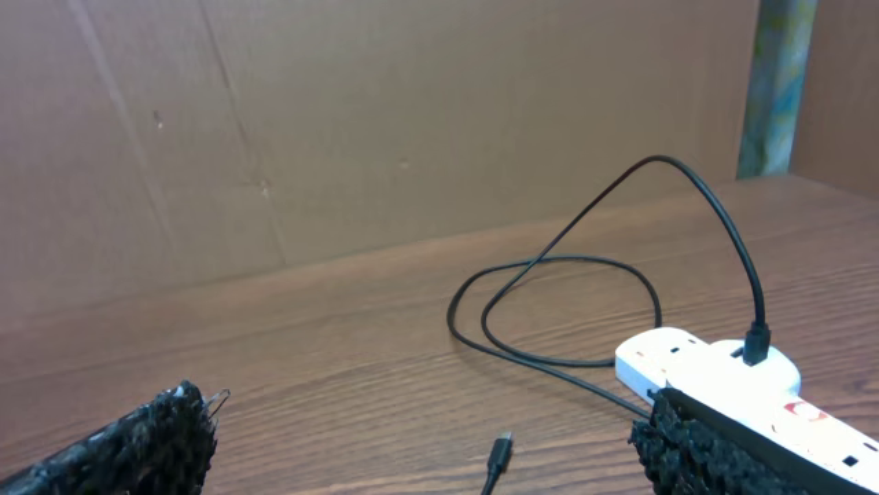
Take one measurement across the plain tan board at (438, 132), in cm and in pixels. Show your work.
Real size ≈ 66.5 cm
Endpoints: (252, 132), (739, 132)
Size in the image = 739 - 252 = 487 px
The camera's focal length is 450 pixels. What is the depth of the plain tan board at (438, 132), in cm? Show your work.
Depth = focal length · real size / size in the image = 450 · 66.5 / 487 = 61.4 cm
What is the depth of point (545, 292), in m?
0.463
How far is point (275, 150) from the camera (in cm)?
58.2
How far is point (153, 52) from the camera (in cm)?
52.6
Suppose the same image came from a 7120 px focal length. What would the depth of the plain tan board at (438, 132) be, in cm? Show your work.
Depth = focal length · real size / size in the image = 7120 · 66.5 / 487 = 972.2 cm
